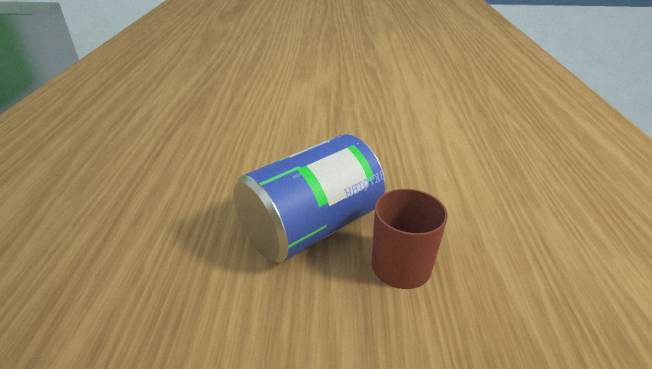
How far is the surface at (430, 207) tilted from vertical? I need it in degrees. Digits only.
1
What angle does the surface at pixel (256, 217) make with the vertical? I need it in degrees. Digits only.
0
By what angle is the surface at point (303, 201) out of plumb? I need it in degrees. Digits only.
41
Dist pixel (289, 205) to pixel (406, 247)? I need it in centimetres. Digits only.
8.7
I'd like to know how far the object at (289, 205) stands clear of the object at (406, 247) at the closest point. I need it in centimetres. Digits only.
1.9
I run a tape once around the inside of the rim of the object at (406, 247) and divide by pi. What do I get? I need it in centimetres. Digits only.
4.9
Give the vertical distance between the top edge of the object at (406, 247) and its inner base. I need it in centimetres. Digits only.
5.6
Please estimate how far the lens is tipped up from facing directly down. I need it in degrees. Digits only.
54
